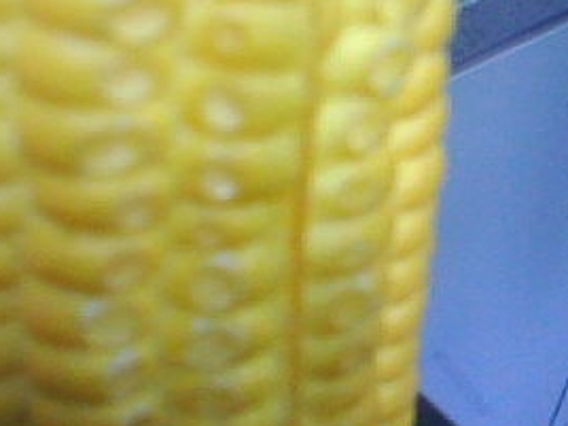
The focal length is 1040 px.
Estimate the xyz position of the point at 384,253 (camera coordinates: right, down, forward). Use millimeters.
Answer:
(7, 3, 81)

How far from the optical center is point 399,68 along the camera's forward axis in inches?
3.01

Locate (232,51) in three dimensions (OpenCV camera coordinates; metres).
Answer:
(-0.003, -0.011, 0.069)

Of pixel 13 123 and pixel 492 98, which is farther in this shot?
pixel 492 98

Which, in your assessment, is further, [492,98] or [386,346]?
[492,98]

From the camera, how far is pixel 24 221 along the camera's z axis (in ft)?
0.233

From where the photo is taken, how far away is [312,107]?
2.87 inches

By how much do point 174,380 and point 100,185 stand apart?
0.016m

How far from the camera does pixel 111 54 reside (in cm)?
6.7

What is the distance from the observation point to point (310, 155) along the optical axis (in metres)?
0.074

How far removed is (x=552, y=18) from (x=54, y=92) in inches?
23.55

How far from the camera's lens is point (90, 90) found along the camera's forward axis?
0.222 feet

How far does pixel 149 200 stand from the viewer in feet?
0.234

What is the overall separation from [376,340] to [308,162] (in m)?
0.018

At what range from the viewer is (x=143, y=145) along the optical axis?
0.070 metres

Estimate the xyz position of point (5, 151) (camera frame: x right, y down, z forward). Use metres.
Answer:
(-0.019, -0.004, 0.069)

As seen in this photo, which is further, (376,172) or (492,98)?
(492,98)

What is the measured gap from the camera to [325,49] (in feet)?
0.236

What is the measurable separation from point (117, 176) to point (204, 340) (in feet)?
0.047
